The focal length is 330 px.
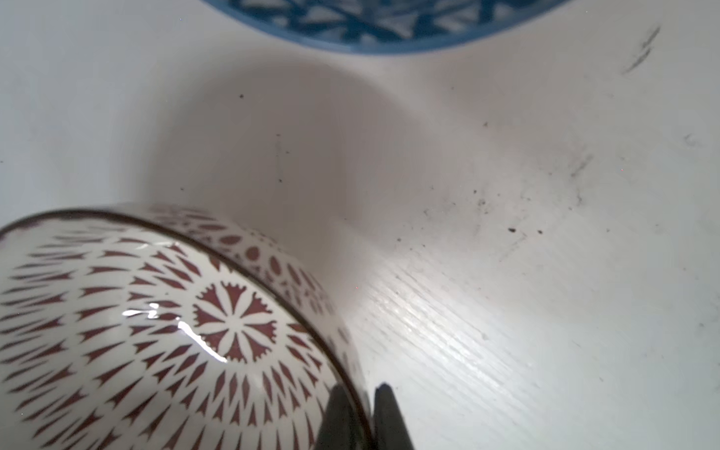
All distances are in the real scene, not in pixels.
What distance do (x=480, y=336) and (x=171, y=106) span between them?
0.463 ft

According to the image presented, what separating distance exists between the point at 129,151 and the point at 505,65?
0.135m

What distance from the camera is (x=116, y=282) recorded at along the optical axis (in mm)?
120

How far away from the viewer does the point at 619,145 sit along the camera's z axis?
0.341 ft

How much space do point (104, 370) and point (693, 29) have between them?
0.701 ft

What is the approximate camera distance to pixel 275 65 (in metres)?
0.108

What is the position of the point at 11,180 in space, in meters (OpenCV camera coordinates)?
(-0.142, -0.017, 0.136)

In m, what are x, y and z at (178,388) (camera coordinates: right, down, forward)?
(-0.073, 0.061, 0.138)

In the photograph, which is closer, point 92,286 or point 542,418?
point 92,286

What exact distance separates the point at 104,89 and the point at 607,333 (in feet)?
0.666

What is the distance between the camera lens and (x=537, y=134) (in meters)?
0.106

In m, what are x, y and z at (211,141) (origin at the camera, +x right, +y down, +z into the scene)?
(-0.054, -0.029, 0.120)

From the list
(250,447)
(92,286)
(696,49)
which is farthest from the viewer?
(250,447)

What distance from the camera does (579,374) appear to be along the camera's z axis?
0.135m

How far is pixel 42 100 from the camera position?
0.402 feet

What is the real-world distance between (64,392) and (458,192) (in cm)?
14.8

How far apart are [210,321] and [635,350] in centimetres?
16.6

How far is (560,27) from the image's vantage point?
9.5 cm

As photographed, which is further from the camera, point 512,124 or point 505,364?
point 505,364

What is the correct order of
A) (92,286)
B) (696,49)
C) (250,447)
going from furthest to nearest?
(250,447) > (92,286) > (696,49)

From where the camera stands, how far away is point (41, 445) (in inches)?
4.34

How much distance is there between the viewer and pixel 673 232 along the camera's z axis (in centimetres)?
11.1

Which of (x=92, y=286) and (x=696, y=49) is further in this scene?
(x=92, y=286)
